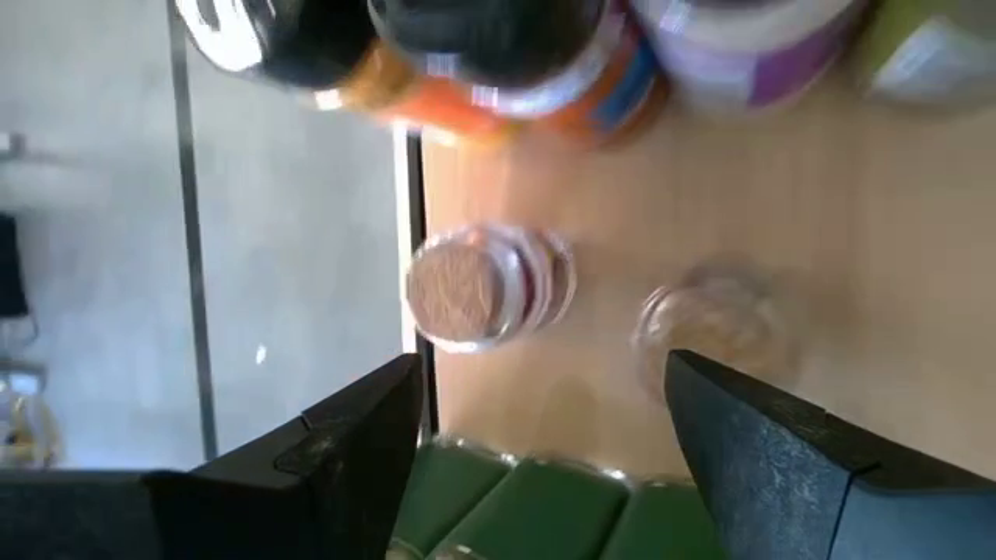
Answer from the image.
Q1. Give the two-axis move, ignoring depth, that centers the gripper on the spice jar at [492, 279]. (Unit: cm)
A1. left 1.3 and up 0.9

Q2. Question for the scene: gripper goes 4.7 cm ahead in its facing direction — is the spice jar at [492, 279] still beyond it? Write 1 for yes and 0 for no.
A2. 0

